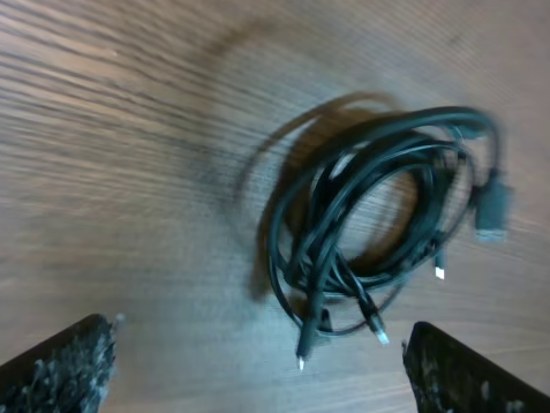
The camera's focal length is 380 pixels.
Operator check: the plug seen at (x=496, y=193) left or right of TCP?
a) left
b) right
b
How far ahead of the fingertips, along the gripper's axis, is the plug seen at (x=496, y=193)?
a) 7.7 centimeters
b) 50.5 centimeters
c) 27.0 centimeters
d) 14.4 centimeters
a
